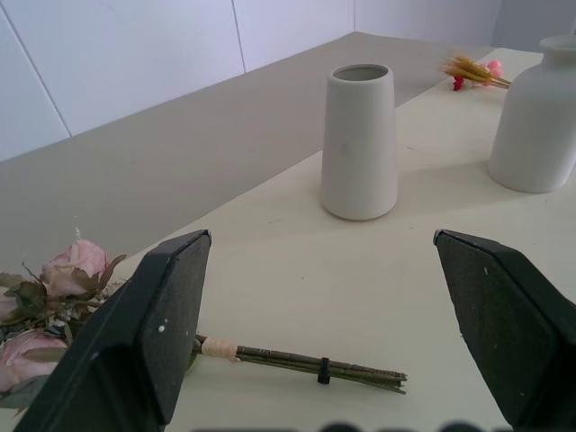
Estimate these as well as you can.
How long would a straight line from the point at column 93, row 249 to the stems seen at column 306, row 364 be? 17.1 cm
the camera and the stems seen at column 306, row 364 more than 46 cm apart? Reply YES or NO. NO
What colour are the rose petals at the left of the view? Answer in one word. Pink
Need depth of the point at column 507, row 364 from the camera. 7.2 cm
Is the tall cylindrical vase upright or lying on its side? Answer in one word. Upright
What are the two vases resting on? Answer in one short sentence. The two vases are on the cream-coloured tabletop.
